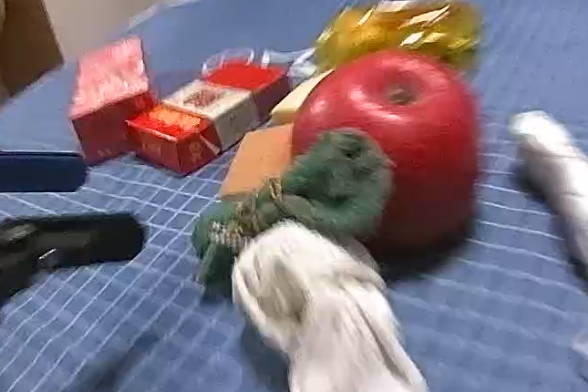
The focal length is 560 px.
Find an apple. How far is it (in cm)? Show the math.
Pixel: (400, 97)
Opposite edges: (337, 69), (467, 221)
Span in the image = sqrt((467 - 337)^2 + (221 - 69)^2) = 200 px
True span ≈ 7.9 cm
Distance = focal length * true span / span in the image = 560 * 7.9 / 200 = 22.1 cm
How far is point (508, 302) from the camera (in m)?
0.198
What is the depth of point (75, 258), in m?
0.170
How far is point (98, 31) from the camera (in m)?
1.384
